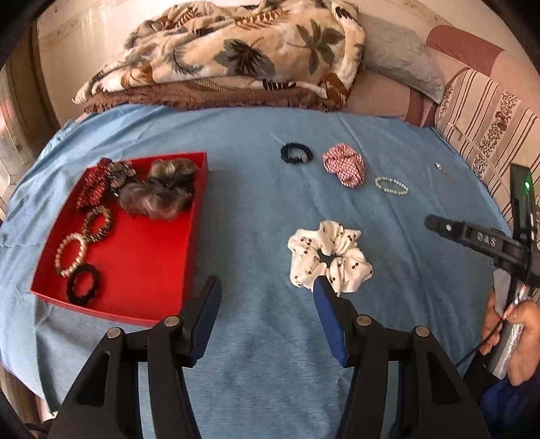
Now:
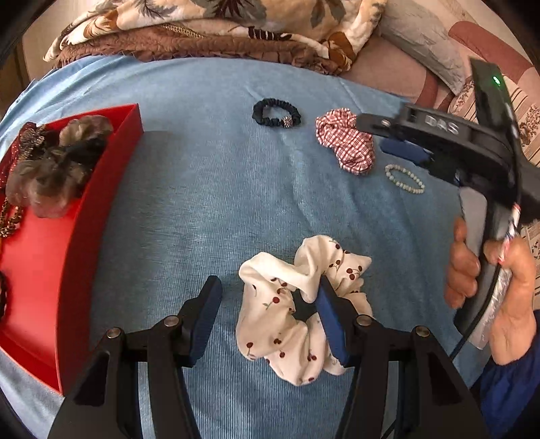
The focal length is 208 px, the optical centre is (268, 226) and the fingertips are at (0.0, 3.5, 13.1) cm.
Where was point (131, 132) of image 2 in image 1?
[205, 171]
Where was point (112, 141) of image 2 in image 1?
[199, 176]
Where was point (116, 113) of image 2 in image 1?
[195, 157]
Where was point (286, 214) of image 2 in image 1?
[312, 217]
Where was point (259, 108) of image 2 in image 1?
[284, 151]
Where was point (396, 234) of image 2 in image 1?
[385, 223]
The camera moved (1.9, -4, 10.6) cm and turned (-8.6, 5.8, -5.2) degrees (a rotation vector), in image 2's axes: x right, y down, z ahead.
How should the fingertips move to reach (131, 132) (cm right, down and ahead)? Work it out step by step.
Same point in image 1: (205, 171)
Lens distortion: too large to triangulate
Depth ≈ 14.5 cm
Right of the camera ≈ -12.5 cm
Down from the camera ≈ -8.6 cm
Offset = (right, down, depth) − fingertips = (-12.5, -8.6, 14.5) − (0.0, 3.5, 13.1) = (-12.5, -12.1, 1.4) cm
If I closed now, would that point be between the fingertips? no
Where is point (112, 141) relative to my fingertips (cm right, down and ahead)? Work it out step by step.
Same point in image 1: (199, 176)
Lens distortion: too large to triangulate
Depth ≈ 11.6 cm
Right of the camera ≈ -12.0 cm
Down from the camera ≈ -6.5 cm
Offset = (right, down, depth) − fingertips = (-12.0, -6.5, 11.6) − (0.0, 3.5, 13.1) = (-12.0, -10.0, -1.5) cm
If I closed now, would that point be between the fingertips? no
